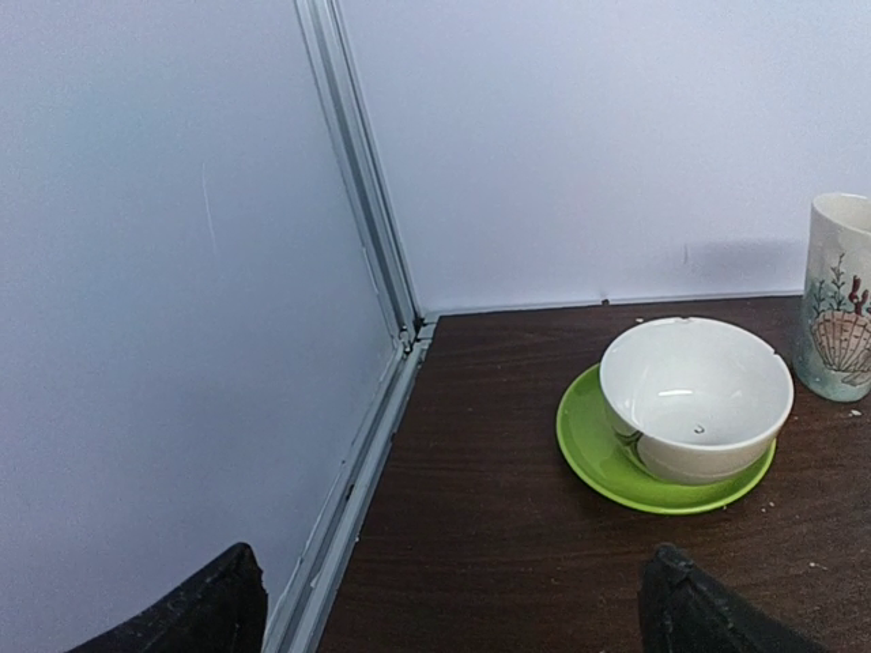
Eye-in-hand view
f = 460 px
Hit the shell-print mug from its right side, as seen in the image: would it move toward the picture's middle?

yes

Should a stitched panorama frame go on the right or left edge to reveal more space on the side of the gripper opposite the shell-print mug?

left

